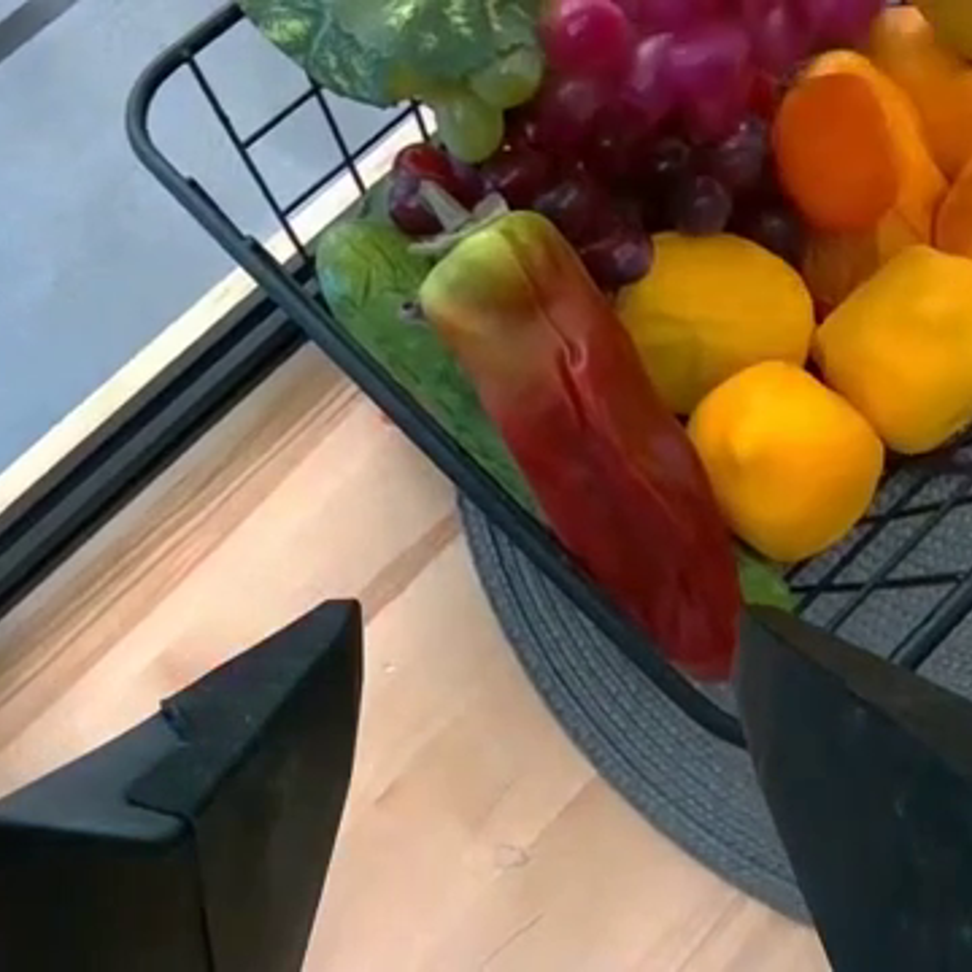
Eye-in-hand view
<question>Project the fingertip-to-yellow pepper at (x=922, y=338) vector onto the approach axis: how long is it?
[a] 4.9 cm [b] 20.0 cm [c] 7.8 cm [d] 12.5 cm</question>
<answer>[d]</answer>
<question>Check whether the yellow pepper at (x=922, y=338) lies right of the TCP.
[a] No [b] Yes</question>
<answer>[b]</answer>
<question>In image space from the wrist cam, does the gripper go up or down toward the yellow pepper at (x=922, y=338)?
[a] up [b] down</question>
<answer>[a]</answer>
